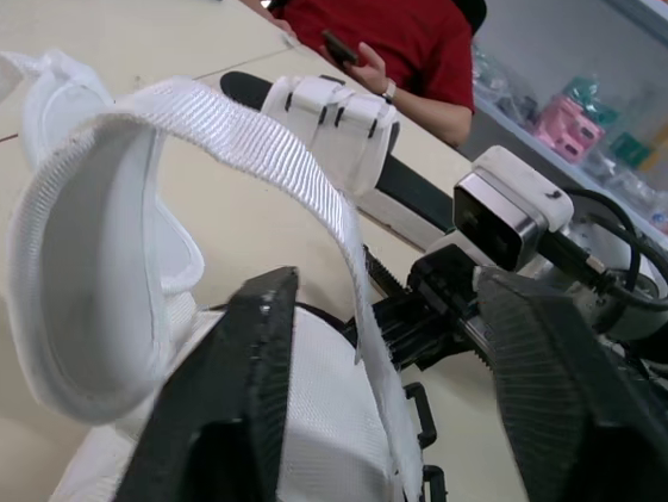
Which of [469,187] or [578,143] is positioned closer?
[469,187]

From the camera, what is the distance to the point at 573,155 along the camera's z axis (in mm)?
1433

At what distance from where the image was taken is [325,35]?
86.7 centimetres

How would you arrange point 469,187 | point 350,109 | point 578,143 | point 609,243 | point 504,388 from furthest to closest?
point 578,143 → point 350,109 → point 609,243 → point 469,187 → point 504,388

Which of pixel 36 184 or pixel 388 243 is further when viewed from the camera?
pixel 388 243

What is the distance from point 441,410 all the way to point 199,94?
0.776 feet

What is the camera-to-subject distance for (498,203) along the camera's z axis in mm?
198

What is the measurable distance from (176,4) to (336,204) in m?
0.55

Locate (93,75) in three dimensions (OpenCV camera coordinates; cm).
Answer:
(-7.3, -5.3, 14.2)

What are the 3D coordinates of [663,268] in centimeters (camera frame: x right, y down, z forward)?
(19.3, 1.0, 26.6)

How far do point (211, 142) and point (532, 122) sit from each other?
1603 millimetres

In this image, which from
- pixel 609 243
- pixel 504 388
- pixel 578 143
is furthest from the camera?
pixel 578 143

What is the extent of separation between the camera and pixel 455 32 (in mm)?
1064

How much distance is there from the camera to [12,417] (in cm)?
15.7

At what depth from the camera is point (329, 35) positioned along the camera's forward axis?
2.838ft

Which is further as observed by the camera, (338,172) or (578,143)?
(578,143)

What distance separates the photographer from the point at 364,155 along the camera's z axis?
1.227 ft

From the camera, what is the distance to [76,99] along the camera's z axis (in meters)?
0.14

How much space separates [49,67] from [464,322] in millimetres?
191

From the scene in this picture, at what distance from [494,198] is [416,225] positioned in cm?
18.7

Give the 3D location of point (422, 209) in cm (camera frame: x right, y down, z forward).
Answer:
(7.3, -3.5, 38.7)

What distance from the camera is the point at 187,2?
544 mm
